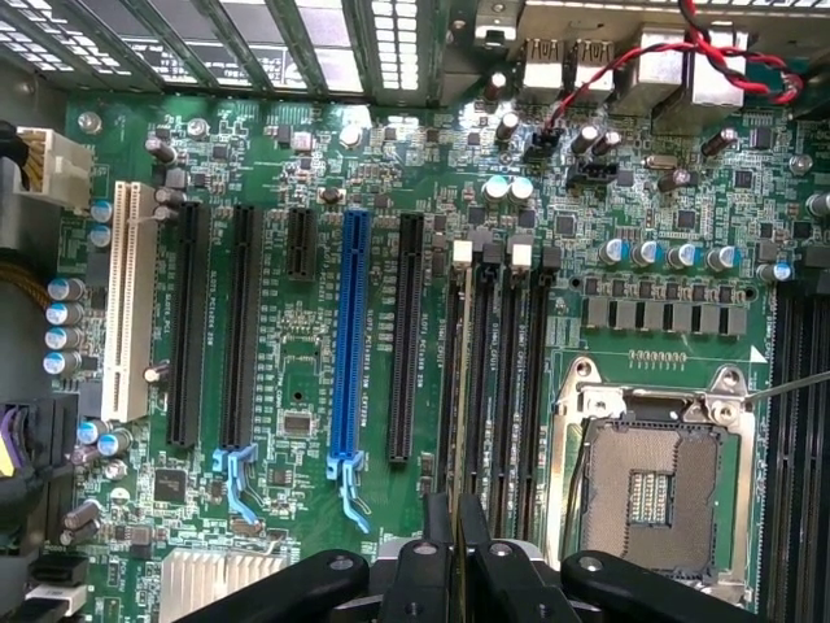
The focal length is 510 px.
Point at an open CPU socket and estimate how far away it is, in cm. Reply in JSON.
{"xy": [649, 488], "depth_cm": 19.3}
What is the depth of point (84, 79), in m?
0.187
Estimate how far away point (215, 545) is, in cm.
19.5
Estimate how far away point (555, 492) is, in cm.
19.3
